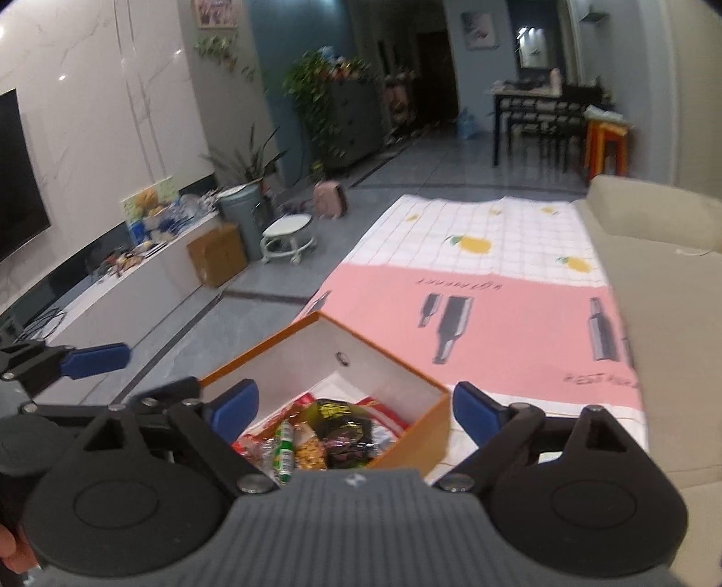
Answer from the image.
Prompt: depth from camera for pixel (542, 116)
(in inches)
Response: 122.7 in

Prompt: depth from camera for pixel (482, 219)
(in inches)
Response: 34.4 in

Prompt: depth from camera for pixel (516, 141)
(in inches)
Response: 148.2 in

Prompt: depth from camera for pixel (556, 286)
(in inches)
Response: 22.8 in

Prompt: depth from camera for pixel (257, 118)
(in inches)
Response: 90.9 in

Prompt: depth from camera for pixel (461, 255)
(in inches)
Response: 28.6 in

